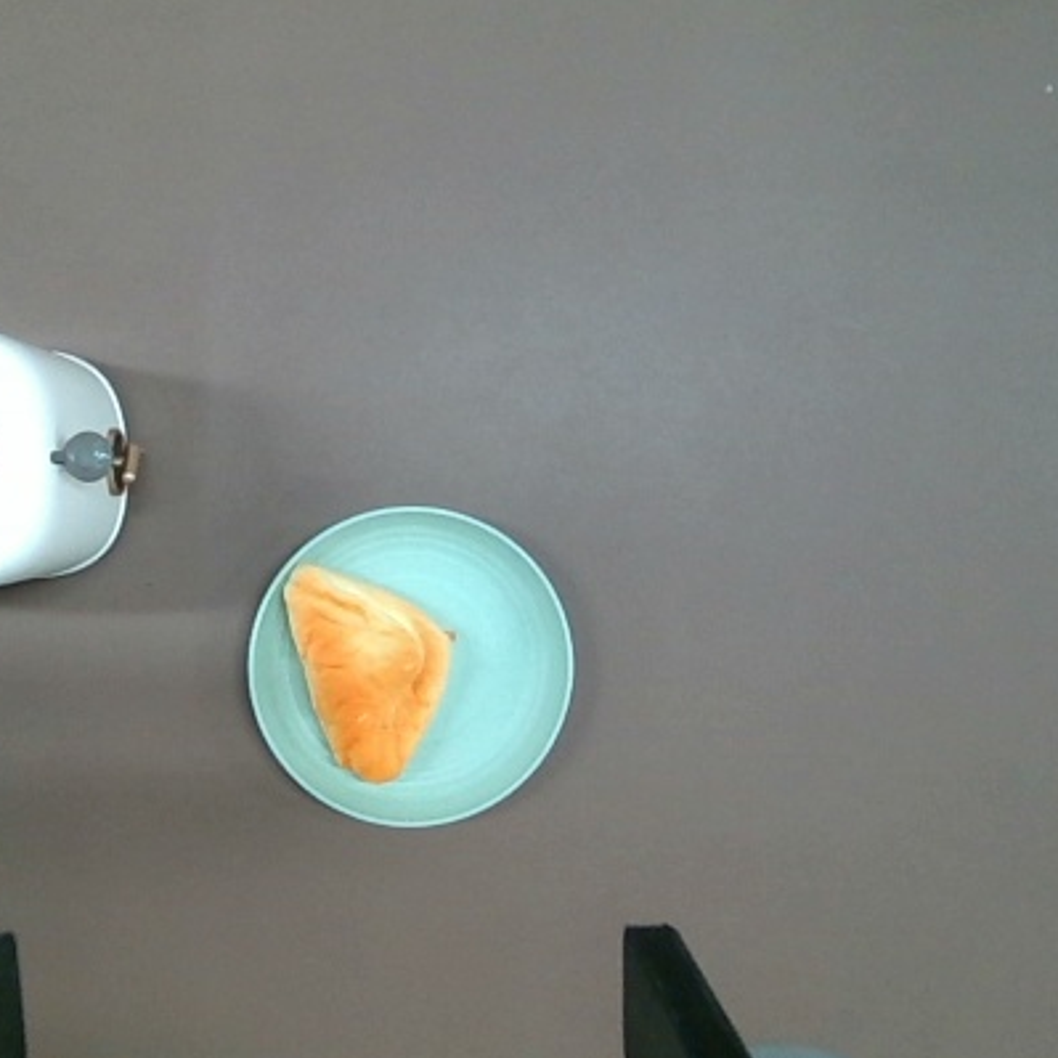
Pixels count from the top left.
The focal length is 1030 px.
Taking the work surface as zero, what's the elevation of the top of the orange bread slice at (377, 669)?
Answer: It reaches 1.9in.
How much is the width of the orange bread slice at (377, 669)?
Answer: Roughly 3.7in.
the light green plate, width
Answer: I'd put it at 7.9in.
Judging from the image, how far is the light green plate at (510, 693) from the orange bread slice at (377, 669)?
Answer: Around 3.8in, point to point.
